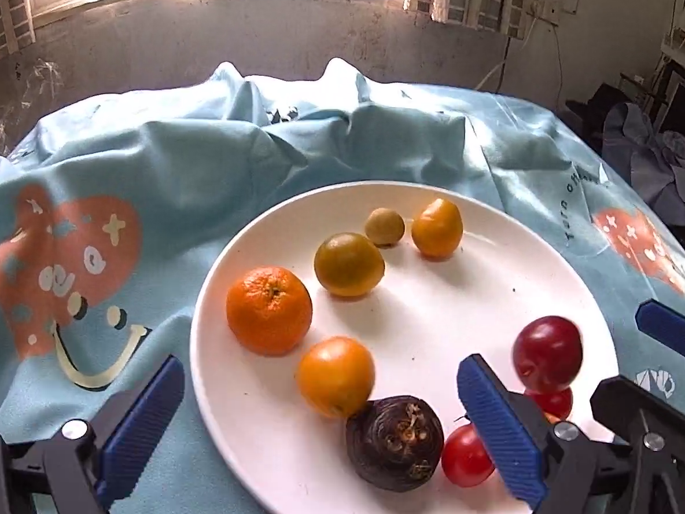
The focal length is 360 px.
When pixel columns are numbered from the right, which object has the smaller column index, the round orange near (269, 305) or the cherry tomato near (549, 348)? Answer: the cherry tomato
Measuring how far the round orange near (269, 305) is from the cherry tomato near (549, 348), with the tape's end hooked on the cherry tomato near (549, 348), which way does the tape run across the photo: right or left? Answer: left
If paint floods the photo upward from the bottom, does the cherry tomato near (549, 348) stay clear of it longer than the yellow fruit near (346, 261)? Answer: no
